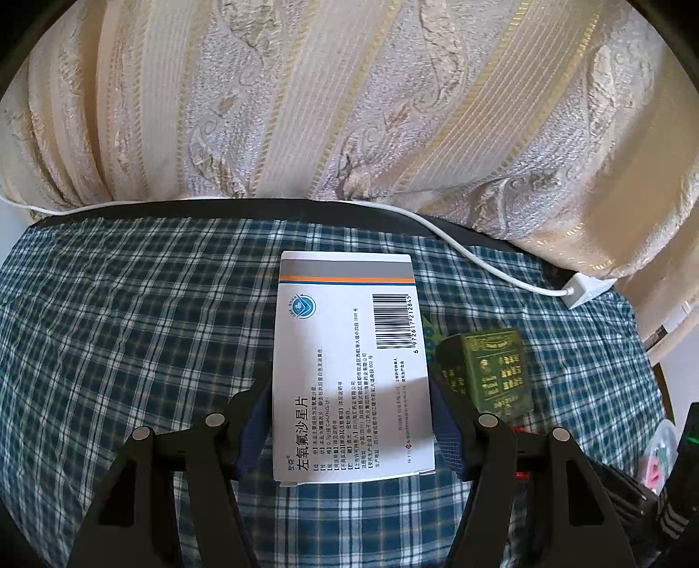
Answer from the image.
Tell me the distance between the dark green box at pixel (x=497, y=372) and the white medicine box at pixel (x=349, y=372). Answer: 11.3 centimetres.
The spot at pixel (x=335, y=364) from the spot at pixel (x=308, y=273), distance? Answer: 4.2 centimetres.
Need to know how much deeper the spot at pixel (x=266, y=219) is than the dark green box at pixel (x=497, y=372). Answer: 12.1 centimetres.
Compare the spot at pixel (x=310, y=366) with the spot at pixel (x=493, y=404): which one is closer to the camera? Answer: The spot at pixel (x=310, y=366).
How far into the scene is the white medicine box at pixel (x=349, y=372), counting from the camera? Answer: 10.2 centimetres.
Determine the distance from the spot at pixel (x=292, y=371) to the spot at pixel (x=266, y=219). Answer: 21.9 centimetres.
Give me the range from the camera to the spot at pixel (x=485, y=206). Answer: 26.3 centimetres.
